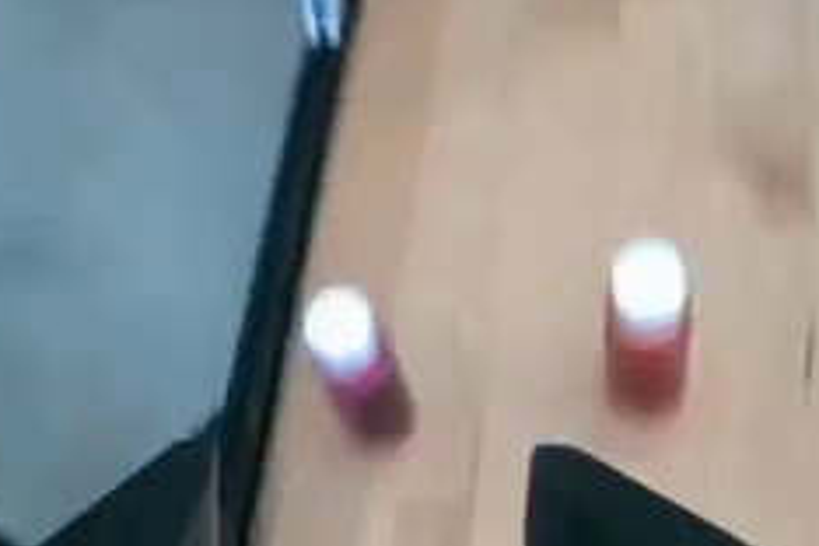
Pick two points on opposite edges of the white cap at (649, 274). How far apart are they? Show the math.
Real span ≈ 3.4 cm
Opposite edges: (649, 239), (649, 330)
Span in pixels = 330 − 239 = 91 px
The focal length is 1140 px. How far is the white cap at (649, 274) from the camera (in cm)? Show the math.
Depth = focal length × real span ÷ span in pixels = 1140 × 3.4 ÷ 91 = 42.6 cm
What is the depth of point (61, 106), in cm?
182.3
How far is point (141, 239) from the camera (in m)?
1.660
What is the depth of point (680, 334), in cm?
43.4
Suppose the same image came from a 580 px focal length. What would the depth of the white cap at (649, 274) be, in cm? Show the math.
Depth = focal length × real span ÷ span in pixels = 580 × 3.4 ÷ 91 = 21.7 cm
